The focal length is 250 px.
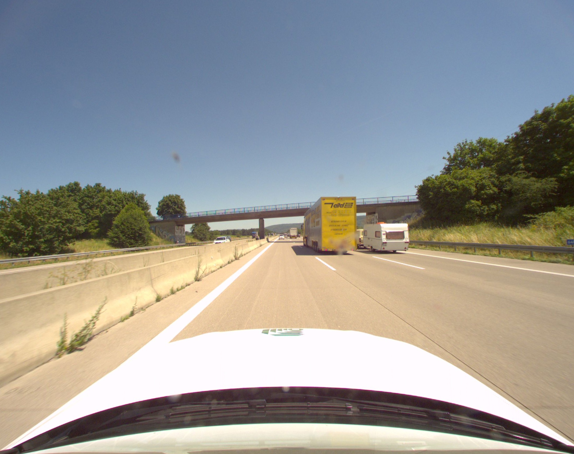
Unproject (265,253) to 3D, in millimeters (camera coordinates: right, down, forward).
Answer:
(-1752, 2101, 20722)

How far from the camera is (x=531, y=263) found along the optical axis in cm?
1212

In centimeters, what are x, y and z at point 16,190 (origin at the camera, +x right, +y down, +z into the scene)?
(-3001, -393, 2732)

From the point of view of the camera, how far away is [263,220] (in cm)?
5457

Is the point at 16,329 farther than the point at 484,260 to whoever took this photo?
No

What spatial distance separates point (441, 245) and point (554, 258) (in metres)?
7.71

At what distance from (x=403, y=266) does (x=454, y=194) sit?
88.9ft

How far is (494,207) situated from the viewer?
3273 cm

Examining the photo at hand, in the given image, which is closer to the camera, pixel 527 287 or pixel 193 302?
pixel 193 302

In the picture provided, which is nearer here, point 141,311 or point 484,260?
point 141,311

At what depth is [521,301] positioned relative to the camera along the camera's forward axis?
18.1 ft

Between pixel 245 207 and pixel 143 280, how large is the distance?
47810mm

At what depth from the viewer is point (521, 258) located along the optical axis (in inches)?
558

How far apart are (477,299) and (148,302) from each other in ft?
23.9

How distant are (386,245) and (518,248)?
274 inches

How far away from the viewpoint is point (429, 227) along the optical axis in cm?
3448

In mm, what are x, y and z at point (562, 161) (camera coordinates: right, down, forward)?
(30488, -7187, 29434)

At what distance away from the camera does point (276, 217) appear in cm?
5488

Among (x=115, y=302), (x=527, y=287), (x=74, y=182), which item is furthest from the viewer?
(x=74, y=182)

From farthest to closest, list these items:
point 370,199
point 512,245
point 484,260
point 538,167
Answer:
point 370,199
point 538,167
point 512,245
point 484,260

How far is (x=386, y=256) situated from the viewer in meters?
16.5

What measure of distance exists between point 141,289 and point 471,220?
38.1 m

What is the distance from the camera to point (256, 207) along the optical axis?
170ft
